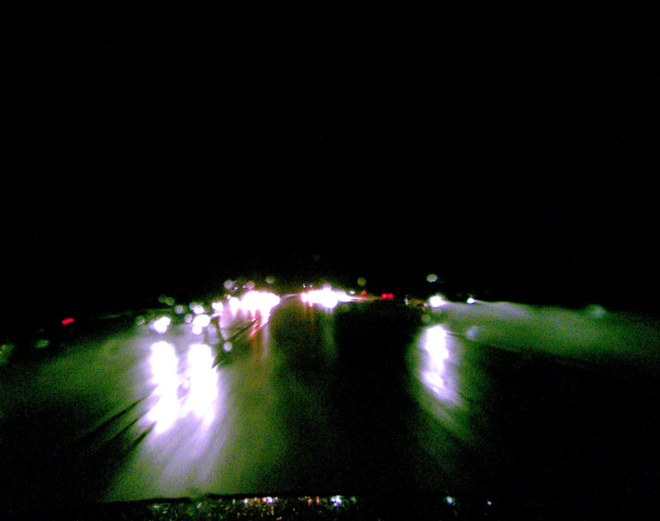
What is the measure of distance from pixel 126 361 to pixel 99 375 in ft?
6.43

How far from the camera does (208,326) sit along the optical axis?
15.2 meters

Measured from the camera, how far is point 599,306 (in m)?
15.3

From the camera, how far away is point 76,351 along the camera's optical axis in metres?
12.2

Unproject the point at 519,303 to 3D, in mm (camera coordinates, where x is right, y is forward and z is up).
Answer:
(9280, 20283, -2186)

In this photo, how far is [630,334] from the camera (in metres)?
13.5

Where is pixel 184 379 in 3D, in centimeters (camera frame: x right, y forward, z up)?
(-298, 758, -242)

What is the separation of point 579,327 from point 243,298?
60115 millimetres

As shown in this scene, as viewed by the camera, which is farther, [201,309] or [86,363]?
[201,309]

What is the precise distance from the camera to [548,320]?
17.8m

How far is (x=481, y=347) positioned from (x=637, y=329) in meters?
6.06

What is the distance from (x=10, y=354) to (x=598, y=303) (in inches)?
870

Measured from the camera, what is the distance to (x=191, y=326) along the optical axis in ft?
47.6

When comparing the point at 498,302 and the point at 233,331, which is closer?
the point at 233,331

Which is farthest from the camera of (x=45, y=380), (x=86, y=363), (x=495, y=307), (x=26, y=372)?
(x=495, y=307)

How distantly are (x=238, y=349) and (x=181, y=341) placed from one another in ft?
12.6

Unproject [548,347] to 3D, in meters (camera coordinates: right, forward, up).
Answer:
(5.61, 10.61, -2.29)

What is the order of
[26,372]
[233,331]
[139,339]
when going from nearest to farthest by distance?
[26,372] → [139,339] → [233,331]

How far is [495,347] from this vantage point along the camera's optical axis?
1116cm

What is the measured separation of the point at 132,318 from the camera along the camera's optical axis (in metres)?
31.4

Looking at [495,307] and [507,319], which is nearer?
[507,319]

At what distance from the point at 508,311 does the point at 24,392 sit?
20.7 m

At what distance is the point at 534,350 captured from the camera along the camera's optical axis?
10202mm
